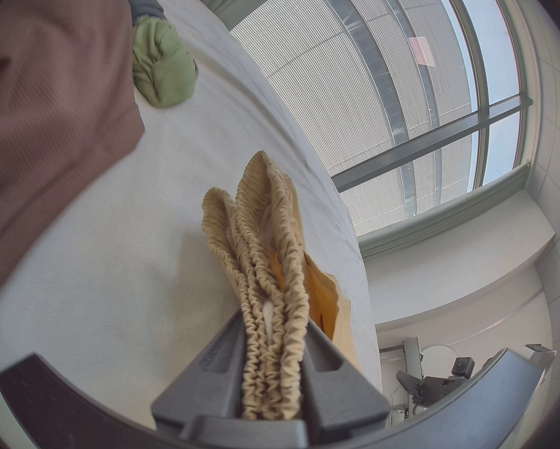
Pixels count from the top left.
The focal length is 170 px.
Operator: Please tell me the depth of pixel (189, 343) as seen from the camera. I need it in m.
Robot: 0.095 m
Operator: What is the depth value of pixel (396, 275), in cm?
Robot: 167.8 cm
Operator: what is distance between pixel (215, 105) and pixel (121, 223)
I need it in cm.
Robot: 22.7 cm
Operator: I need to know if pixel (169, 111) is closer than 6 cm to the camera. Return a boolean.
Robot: False
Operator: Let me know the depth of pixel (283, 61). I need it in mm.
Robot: 793 mm
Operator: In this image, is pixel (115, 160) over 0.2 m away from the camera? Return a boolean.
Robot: False
